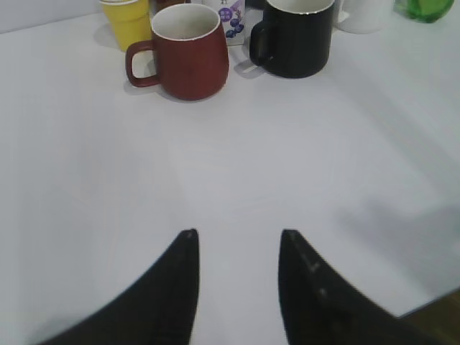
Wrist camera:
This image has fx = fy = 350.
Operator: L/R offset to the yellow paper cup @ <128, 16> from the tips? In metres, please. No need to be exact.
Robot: left 0.13
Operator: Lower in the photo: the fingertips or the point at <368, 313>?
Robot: the point at <368, 313>
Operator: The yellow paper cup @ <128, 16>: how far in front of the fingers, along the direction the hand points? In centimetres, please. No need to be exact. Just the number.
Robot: 39
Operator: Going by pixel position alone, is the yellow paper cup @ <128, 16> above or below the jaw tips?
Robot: above
